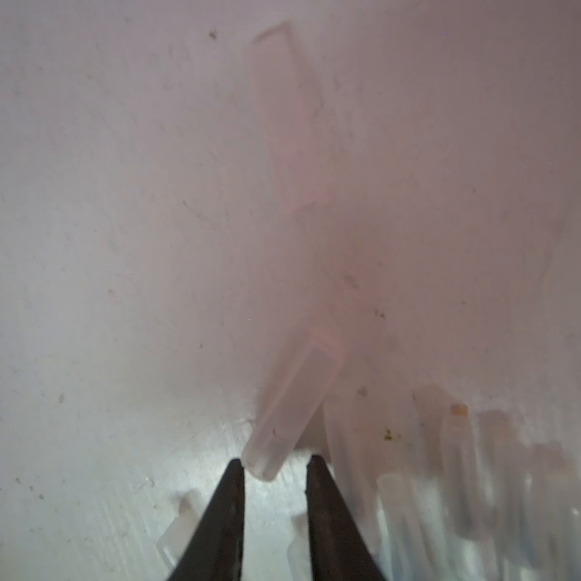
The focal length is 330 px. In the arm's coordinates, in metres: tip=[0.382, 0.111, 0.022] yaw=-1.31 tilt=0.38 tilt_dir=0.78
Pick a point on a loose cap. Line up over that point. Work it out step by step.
Loose cap: pixel (289, 402)
Going straight down, the gripper lands at: (287, 449)
Gap right in the image ≈ 0.001 m
Gap up in the image ≈ 0.015 m
Image right, in the arm's axes = (cos(yaw), sin(yaw)) = (cos(-1.31), sin(-1.31)) = (0.258, -0.966)
Image up, in the arm's axes = (-sin(yaw), cos(yaw)) = (0.966, 0.258)
Move = gap right × image right + gap up × image up = 0.001 × (0.258, -0.966) + 0.015 × (0.966, 0.258) = (0.015, 0.003) m
Goal = tip + move = (0.382, 0.111) + (0.015, 0.003) = (0.397, 0.114) m
Distance to move = √(0.015² + 0.003²) = 0.015 m
Lined up before the move (within 0.02 m)? 0.015 < 0.02, so yes
